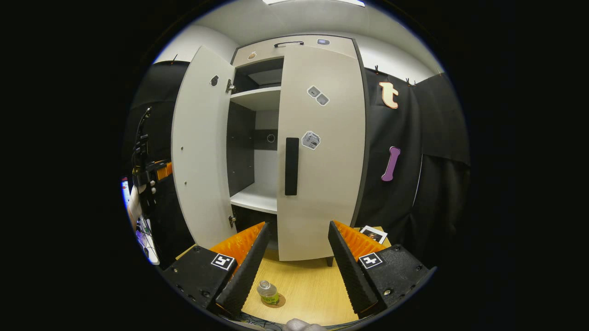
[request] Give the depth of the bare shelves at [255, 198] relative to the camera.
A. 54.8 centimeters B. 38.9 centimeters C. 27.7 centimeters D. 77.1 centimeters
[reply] A. 54.8 centimeters
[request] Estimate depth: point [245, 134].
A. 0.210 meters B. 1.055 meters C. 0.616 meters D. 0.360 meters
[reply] C. 0.616 meters
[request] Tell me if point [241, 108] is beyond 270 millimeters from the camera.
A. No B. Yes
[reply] B. Yes
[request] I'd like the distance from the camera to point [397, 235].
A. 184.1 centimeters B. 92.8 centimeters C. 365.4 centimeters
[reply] B. 92.8 centimeters
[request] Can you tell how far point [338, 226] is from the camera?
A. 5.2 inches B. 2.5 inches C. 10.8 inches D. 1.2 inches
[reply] A. 5.2 inches
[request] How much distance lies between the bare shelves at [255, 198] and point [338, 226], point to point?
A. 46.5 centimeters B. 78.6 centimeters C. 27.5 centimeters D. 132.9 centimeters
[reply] A. 46.5 centimeters
